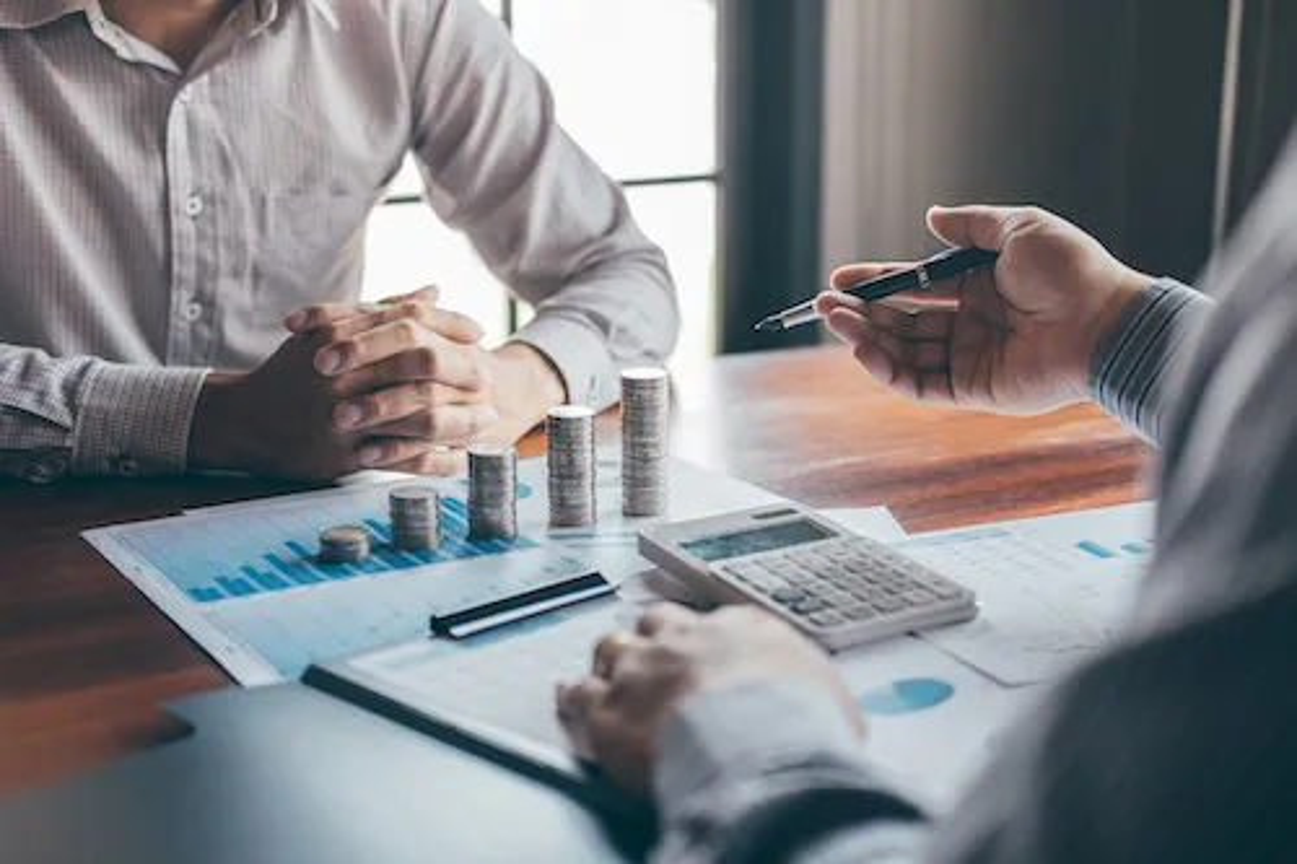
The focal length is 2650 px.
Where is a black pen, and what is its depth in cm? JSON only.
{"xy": [891, 284], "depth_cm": 139.0}
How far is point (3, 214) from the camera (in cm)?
156.4
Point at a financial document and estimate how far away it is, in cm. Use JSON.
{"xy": [382, 592], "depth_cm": 119.1}
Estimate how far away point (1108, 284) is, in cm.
135.0
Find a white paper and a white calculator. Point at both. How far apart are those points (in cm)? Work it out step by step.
White paper: pixel (1041, 587), depth ≈ 119.5 cm
White calculator: pixel (808, 574), depth ≈ 116.6 cm
Difference across the image ≈ 10.7 cm
Depth difference = 119.5 - 116.6 = 2.9 cm
Distance = sqrt(difference across the image^2 + depth difference^2) = sqrt(10.7^2 + 2.9^2) = 11.1 cm
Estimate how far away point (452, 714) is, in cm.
105.5
